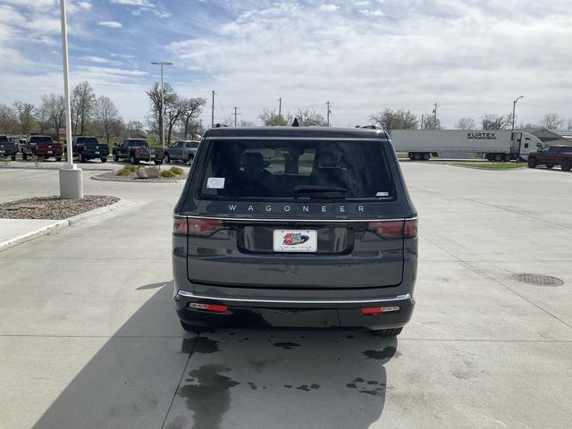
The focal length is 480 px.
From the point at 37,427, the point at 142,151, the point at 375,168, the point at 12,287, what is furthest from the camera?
the point at 142,151

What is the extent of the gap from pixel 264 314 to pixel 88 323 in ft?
7.26

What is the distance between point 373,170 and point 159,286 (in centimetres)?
344

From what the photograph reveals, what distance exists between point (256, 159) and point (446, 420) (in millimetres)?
2242

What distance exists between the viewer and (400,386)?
355 cm

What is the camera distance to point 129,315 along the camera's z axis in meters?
4.87

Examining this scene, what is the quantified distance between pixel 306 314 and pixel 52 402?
1.84m

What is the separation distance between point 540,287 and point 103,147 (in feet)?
115

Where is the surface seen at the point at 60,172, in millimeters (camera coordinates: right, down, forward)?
(-6137, -1130, 12938)

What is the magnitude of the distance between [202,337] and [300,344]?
91 centimetres

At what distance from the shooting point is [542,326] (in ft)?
15.6

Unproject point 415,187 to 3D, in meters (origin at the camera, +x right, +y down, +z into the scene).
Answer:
(5.51, -1.16, 20.31)

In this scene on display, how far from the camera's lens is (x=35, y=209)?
36.1 ft

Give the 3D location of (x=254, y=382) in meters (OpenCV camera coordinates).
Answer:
(-0.24, 1.27, 3.59)

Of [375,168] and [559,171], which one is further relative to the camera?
[559,171]

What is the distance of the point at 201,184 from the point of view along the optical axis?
3.50 m

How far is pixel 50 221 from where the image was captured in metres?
9.71

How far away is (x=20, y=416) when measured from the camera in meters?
3.09

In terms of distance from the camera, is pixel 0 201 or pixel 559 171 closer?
pixel 0 201

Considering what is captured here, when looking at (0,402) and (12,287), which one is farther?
(12,287)

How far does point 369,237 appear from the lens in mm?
3381

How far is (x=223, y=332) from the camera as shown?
179 inches

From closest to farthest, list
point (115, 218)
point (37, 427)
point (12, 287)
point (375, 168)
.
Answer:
point (37, 427) < point (375, 168) < point (12, 287) < point (115, 218)
